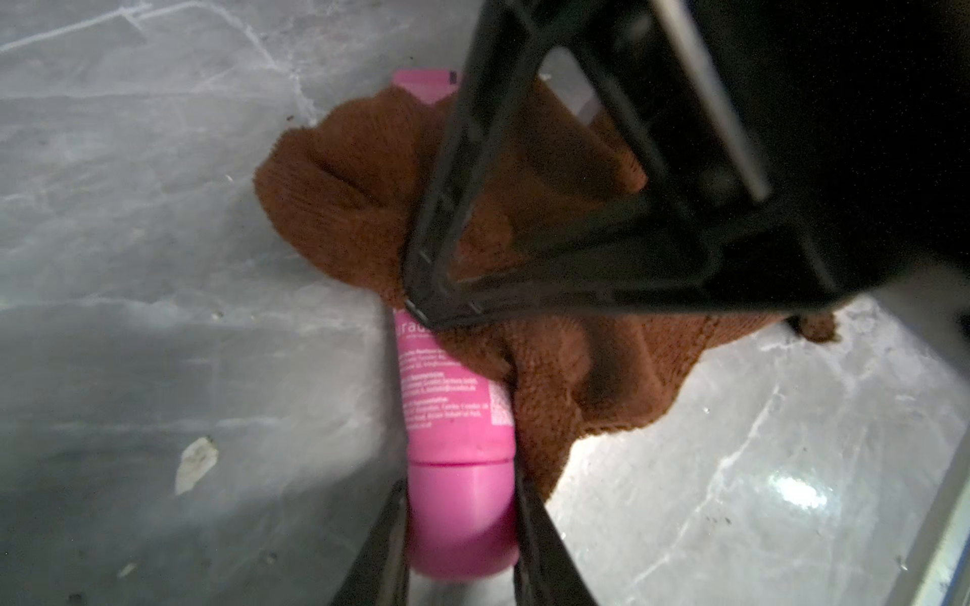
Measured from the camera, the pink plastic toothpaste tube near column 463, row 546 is 80 mm away.
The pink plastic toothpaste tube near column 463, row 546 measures 28 mm across.
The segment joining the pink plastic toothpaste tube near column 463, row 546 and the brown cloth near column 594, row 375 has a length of 57 mm.
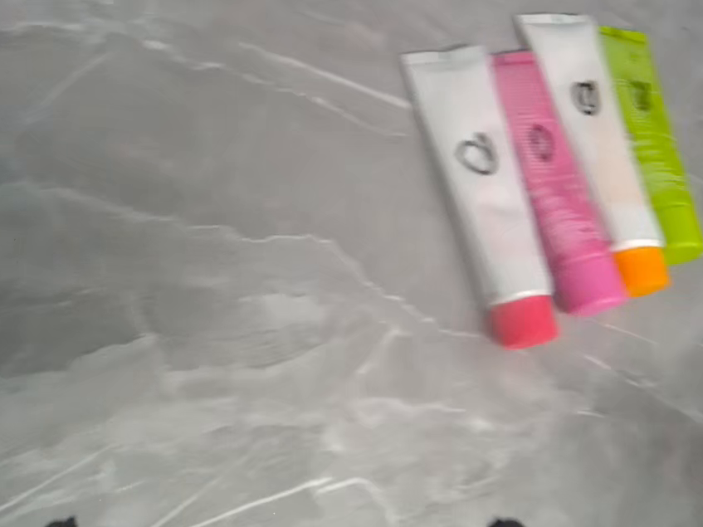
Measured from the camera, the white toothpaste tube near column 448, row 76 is 315 mm away.
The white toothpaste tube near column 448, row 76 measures 36 mm across.
